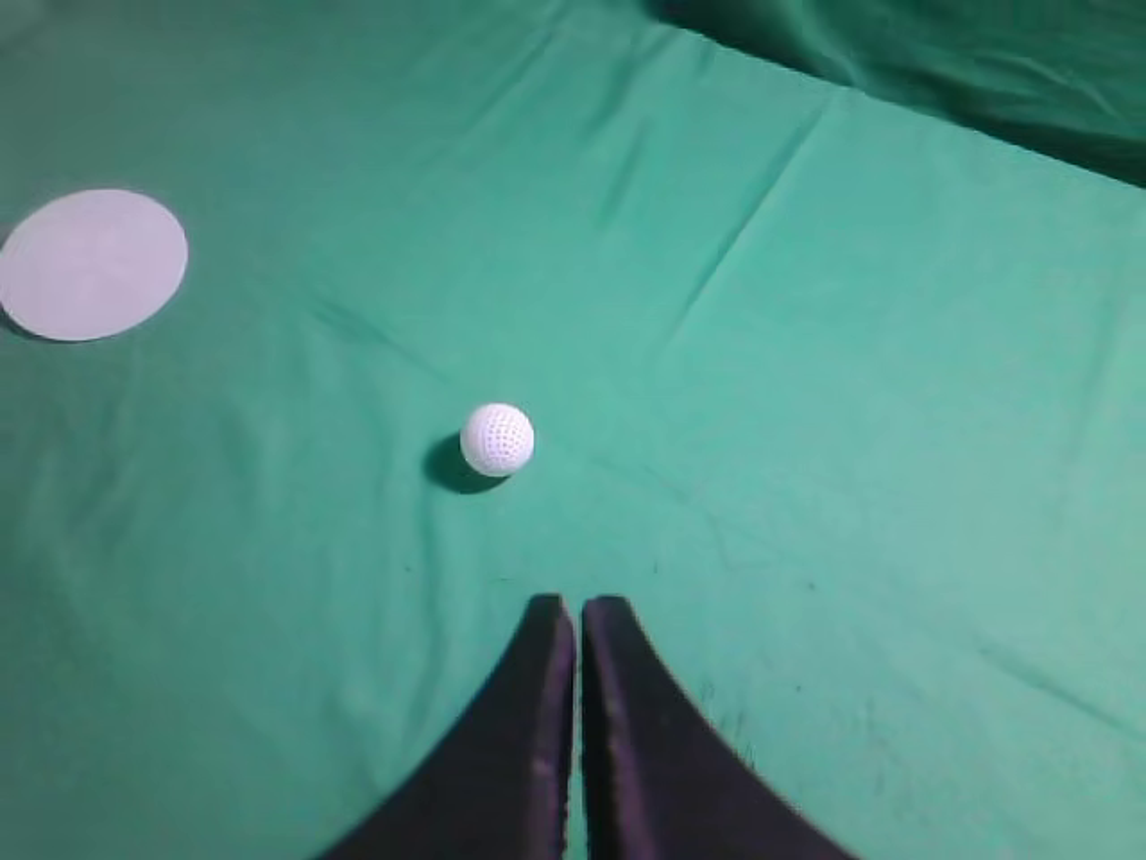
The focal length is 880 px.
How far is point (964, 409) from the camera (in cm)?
50.4
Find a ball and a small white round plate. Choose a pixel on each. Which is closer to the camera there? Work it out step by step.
Ball: pixel (498, 430), depth ≈ 46.8 cm
Small white round plate: pixel (97, 258), depth ≈ 58.2 cm
Depths: 46.8 < 58.2
Answer: ball
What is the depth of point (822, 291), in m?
0.552
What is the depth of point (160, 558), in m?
0.477
